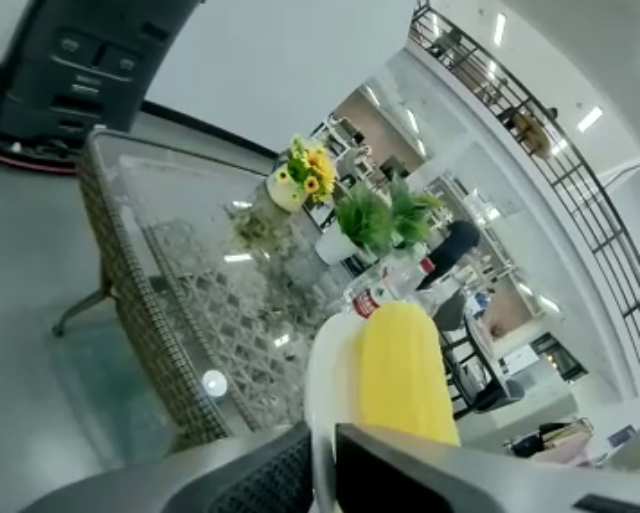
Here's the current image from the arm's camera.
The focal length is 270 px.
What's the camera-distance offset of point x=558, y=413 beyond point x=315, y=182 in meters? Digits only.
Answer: 2.90
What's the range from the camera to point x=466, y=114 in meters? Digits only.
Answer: 4.09
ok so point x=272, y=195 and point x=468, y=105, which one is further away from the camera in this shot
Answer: point x=468, y=105
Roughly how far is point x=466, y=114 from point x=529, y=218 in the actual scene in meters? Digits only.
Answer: 2.01
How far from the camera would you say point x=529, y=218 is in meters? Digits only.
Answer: 3.85
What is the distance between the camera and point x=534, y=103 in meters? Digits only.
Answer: 3.70
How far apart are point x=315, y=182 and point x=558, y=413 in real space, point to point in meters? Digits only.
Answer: 6.06
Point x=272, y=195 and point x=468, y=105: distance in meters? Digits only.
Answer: 4.86
